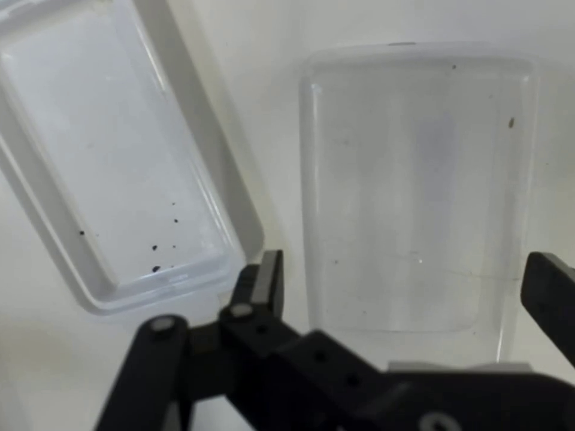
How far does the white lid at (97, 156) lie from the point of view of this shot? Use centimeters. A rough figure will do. 23 centimeters
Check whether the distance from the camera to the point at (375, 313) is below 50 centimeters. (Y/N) Y
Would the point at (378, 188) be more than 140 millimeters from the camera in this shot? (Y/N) Y
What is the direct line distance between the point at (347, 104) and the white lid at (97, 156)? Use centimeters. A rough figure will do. 13 centimeters
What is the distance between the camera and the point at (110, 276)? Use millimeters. 253 millimeters
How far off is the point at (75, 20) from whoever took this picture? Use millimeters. 209 millimeters
